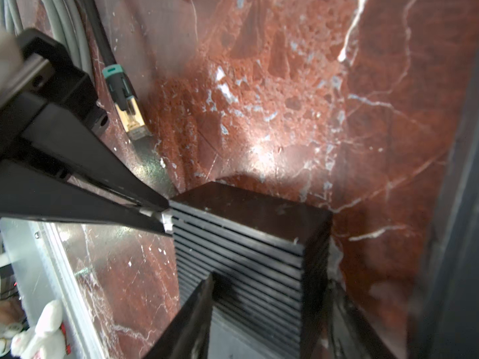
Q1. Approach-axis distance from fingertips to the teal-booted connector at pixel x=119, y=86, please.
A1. About 2.9 inches

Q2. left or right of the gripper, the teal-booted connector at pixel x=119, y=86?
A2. Left

